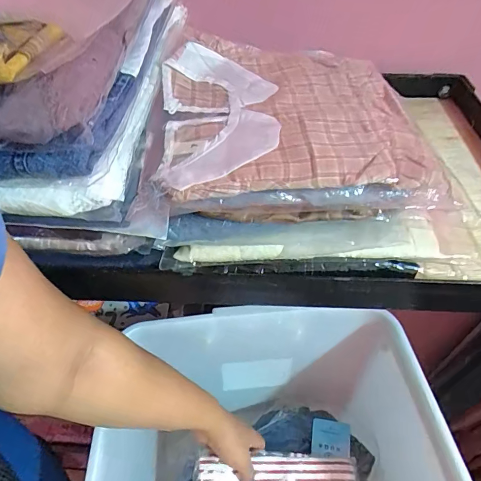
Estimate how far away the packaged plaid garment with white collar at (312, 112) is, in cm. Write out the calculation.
Opposite edges: (163, 181), (442, 170)
True span ≈ 25.4 cm
Apparent span = sqrt((442 - 163)^2 + (181 - 170)^2) = 279 px
Focal length ≈ 380 px
Depth = focal length * true span / apparent span = 380 * 25.4 / 279 = 34.6 cm
